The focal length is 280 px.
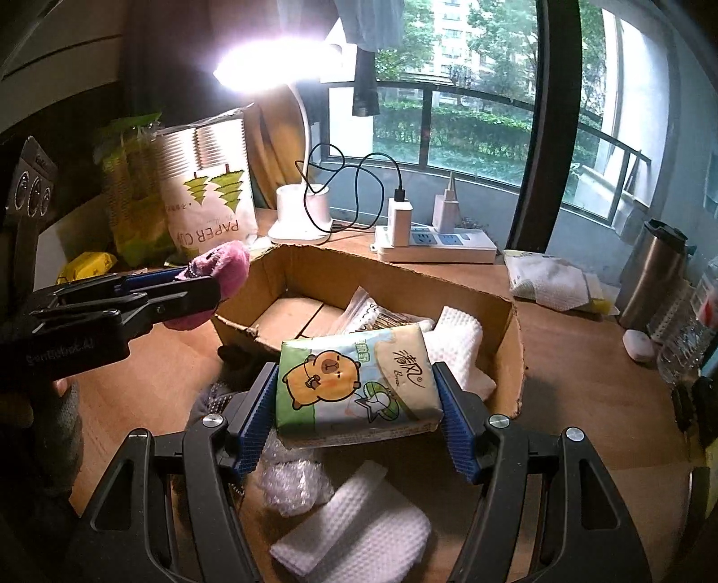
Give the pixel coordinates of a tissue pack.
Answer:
(355, 381)

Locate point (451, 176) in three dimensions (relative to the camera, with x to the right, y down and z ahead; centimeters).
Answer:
(15.3, -18.6, 39.1)

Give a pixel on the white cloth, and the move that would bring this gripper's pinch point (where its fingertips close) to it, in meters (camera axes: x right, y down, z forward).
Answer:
[458,341], offset (0.081, 0.002, 0.077)

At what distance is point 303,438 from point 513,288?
0.337m

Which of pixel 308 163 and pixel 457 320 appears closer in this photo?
pixel 457 320

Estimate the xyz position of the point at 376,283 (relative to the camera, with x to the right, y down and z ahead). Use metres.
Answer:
(0.022, -0.010, 0.278)

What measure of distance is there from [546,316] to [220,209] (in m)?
0.478

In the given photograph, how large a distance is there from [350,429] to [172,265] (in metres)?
0.418

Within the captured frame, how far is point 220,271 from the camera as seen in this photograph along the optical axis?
0.140 m

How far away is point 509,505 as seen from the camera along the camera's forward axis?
41 millimetres

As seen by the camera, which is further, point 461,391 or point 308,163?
point 308,163

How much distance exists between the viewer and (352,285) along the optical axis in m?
0.292

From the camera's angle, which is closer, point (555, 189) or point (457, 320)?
point (457, 320)

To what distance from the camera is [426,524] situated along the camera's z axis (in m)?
0.131

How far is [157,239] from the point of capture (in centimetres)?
37.6

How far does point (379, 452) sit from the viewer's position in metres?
0.188

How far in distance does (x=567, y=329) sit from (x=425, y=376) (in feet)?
1.011

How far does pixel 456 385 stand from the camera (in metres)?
0.096

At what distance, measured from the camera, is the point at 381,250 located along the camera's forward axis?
38.7 cm
